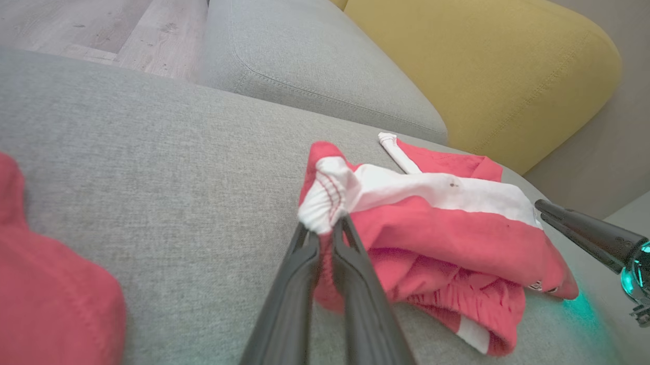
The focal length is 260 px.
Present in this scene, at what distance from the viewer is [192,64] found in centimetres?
97.3

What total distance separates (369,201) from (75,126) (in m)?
0.17

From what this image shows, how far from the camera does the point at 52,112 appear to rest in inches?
5.68

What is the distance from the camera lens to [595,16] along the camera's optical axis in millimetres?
697

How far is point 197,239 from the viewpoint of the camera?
124 mm

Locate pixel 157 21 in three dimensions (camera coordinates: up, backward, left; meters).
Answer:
(0.703, -1.109, 0.729)

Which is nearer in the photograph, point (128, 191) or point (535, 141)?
point (128, 191)

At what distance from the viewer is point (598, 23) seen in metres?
0.69

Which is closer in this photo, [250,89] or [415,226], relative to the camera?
[415,226]

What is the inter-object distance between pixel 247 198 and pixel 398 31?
1016 mm

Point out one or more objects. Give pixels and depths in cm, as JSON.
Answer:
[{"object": "rounded yellow cushion", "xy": [486, 63], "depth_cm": 64.4}]

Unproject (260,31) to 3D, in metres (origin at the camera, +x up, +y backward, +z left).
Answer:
(0.285, -0.488, 0.121)

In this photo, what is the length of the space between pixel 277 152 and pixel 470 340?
0.18 metres

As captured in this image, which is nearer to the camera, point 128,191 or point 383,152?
point 128,191

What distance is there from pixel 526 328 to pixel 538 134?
0.64 m

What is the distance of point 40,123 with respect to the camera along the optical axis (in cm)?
13.5

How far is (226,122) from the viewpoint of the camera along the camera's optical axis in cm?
20.9

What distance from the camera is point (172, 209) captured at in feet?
0.42
